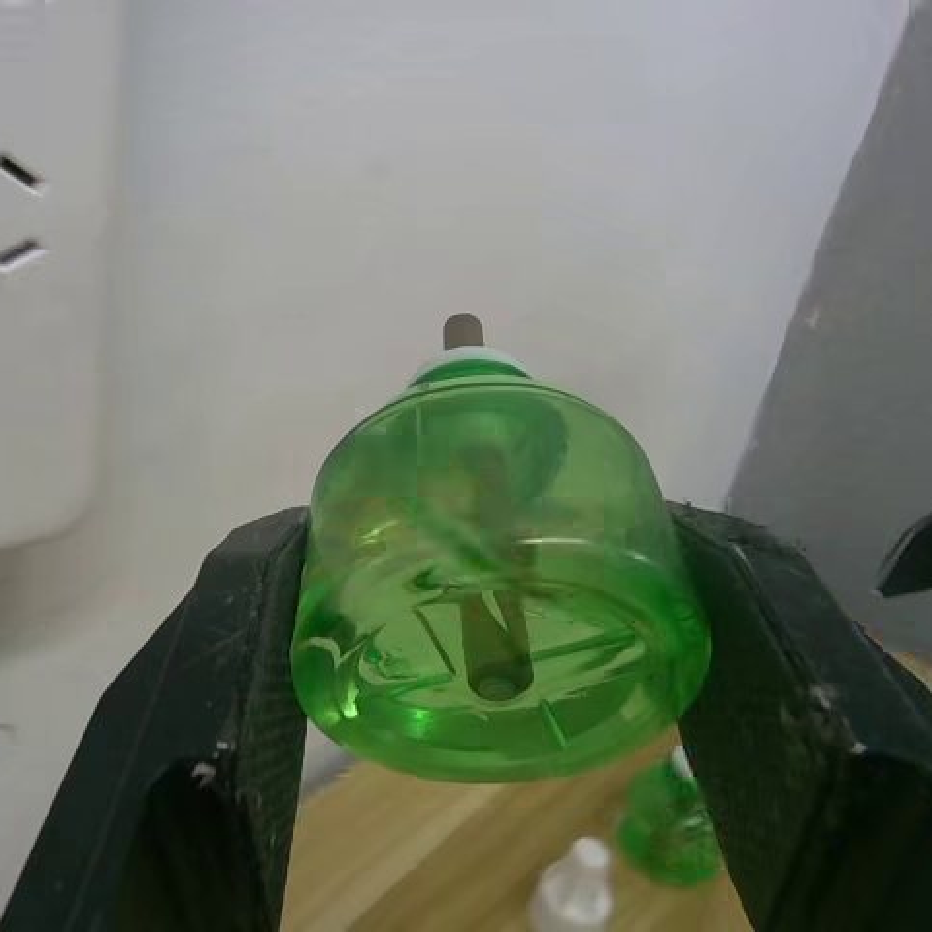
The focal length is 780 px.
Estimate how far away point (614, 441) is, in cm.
8.8
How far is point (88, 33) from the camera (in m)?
0.14
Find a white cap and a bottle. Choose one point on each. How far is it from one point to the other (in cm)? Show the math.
White cap: at (569, 901), depth: about 27.9 cm
Bottle: at (501, 626), depth: about 7.7 cm
Difference in the image plane: about 15.3 cm
Depth difference = 27.9 - 7.7 = 20.2 cm
Total distance = sqrt(difference in the image plane^2 + depth difference^2) = sqrt(15.3^2 + 20.2^2) = 25.3 cm
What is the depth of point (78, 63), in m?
0.14
